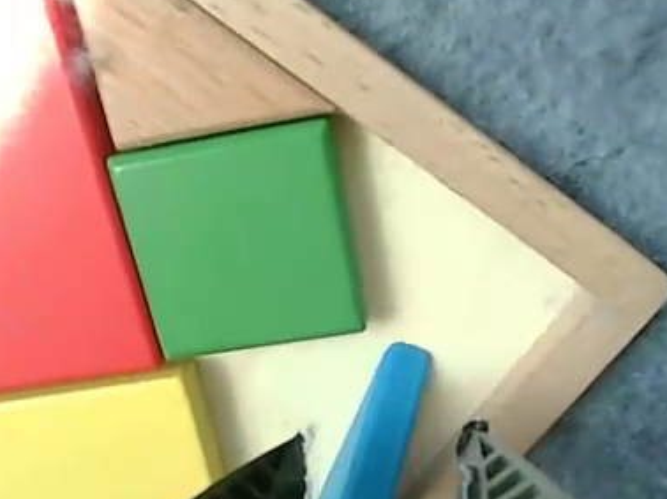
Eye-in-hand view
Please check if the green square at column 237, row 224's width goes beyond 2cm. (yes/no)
Yes.
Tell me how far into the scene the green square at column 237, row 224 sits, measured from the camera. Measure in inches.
5.0
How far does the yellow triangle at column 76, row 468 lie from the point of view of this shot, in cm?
14.8
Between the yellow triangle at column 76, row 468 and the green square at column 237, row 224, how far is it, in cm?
5.7
